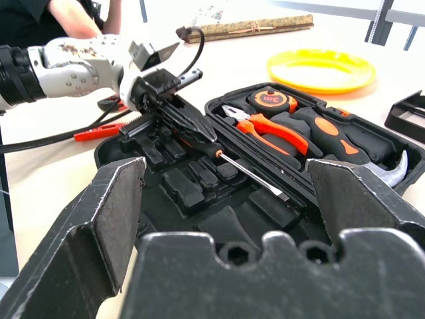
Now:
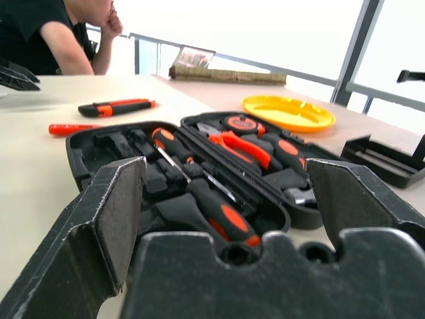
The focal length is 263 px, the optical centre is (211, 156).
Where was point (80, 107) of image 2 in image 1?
[98, 103]
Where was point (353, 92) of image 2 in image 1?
[394, 23]
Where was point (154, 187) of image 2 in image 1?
[191, 200]
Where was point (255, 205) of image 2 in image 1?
[298, 209]
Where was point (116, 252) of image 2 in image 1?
on the gripper
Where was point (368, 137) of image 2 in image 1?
[418, 93]
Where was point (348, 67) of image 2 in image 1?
out of view
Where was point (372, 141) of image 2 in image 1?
[423, 96]
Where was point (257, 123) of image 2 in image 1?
[288, 96]
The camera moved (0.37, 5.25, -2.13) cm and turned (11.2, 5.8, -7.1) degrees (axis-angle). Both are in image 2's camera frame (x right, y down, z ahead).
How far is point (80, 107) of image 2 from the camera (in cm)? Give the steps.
Match in image 1: (98, 103)
Lens distortion: small
Corrected for the turn = (98, 103) rotated by (-11.2, -5.8, 7.1) degrees = (73, 138)
Shift in y = 138 - 107 = 31 px
Pixels from centre = 138 - 156 = -18 px
Depth = (focal length · move down - pixels from centre · move ahead) / shift = (263 · 5.25 - (-18) · (-2.13)) / 31 = (1380.75 - 38.34) / 31 = 1342.41 / 31 = 43.3 cm
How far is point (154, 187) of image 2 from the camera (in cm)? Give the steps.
Match in image 1: (191, 200)
Lens distortion: small
Corrected for the turn = (191, 200) rotated by (-11.2, -5.8, 7.1) degrees = (153, 252)
Shift in y = 252 - 187 = 65 px
Pixels from centre = 252 - 156 = 96 px
Depth = (focal length · move down - pixels from centre · move ahead) / shift = (263 · 5.25 - 96 · (-2.13)) / 65 = (1380.75 - (-204.48)) / 65 = 1585.23 / 65 = 24.4 cm
